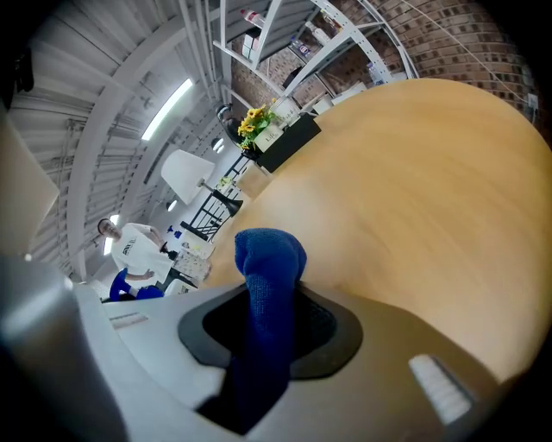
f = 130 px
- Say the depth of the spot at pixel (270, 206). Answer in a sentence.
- It's roughly 32.4 centimetres from the lens.
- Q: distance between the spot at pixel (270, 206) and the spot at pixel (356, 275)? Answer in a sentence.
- They're about 25.2 centimetres apart.
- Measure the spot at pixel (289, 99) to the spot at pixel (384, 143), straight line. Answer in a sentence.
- The distance is about 37.0 centimetres.
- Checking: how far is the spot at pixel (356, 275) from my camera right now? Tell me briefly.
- 9.7 centimetres from the camera.
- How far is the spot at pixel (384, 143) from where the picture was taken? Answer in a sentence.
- The spot at pixel (384, 143) sits about 14.7 centimetres away.
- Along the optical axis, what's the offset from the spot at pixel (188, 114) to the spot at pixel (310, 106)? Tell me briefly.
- Estimated -123.7 centimetres.
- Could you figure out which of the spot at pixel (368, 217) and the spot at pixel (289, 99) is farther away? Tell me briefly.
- Probably the spot at pixel (289, 99).
